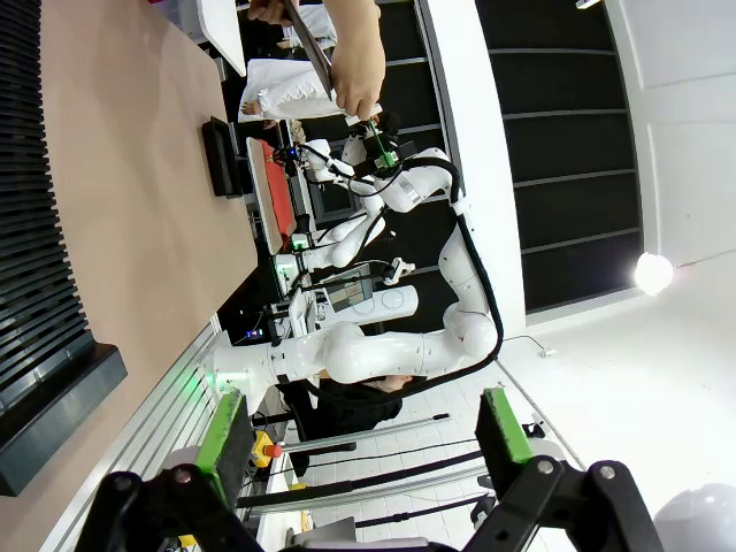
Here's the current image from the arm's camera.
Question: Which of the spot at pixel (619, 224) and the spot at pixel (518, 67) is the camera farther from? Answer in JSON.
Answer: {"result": "spot at pixel (619, 224)"}

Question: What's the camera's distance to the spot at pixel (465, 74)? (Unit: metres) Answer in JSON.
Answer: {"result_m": 4.24}

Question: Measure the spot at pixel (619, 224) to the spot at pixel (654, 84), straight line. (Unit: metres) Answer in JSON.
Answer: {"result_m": 2.04}

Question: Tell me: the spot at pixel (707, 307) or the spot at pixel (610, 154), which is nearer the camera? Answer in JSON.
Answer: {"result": "spot at pixel (707, 307)"}

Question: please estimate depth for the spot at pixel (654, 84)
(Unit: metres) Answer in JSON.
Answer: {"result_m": 3.94}

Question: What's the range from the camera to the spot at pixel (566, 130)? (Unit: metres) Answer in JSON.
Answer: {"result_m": 4.68}

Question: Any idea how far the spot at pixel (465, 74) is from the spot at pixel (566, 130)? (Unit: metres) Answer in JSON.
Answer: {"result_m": 1.56}

